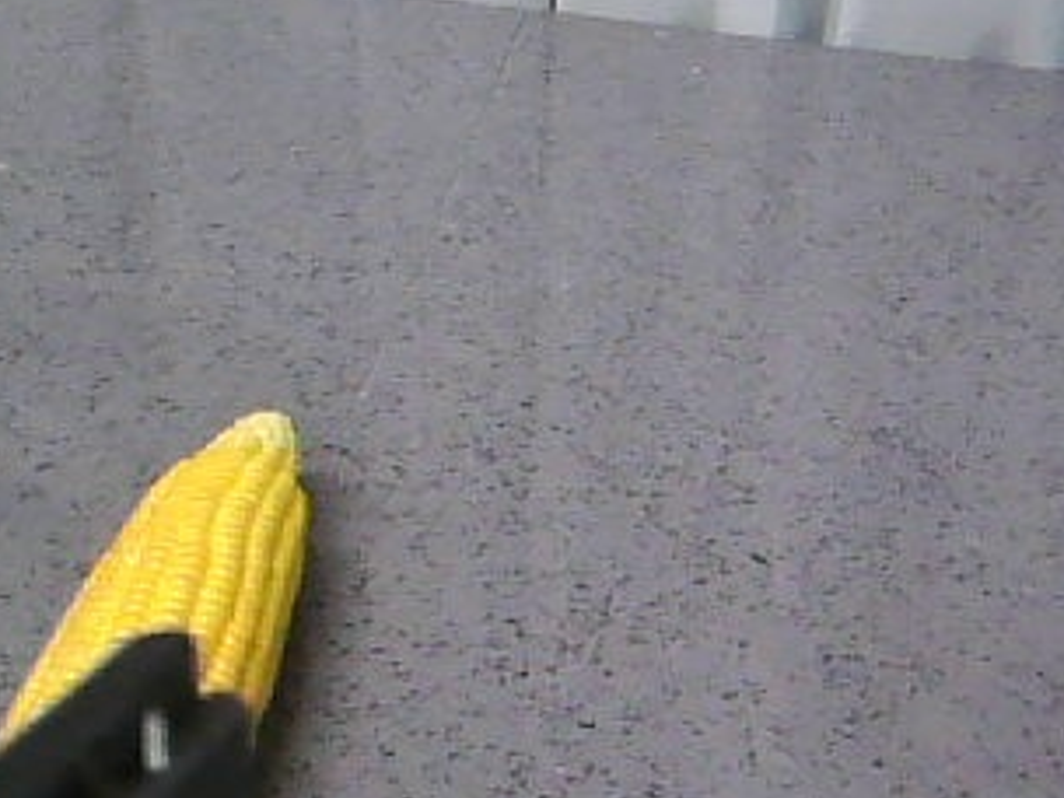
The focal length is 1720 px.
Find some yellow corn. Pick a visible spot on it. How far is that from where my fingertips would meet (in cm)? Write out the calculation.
Where the fingertips would meet: at (716, 740), depth ~ 11.7 cm
Yellow corn: at (204, 561), depth ~ 38.9 cm
Forward = object depth - fingertip depth = 38.9 - 11.7 = 27.2 cm
Right of the fingertips ~ -10.8 cm
Down from the fingertips ~ 3.4 cm
Distance = sqrt(forward**2 + right**2 + down**2) = sqrt(27.2**2 + (-10.8)**2 + 3.4**2) = 29.5 cm
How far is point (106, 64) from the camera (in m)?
0.70
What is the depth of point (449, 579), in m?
0.46
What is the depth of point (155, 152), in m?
0.64
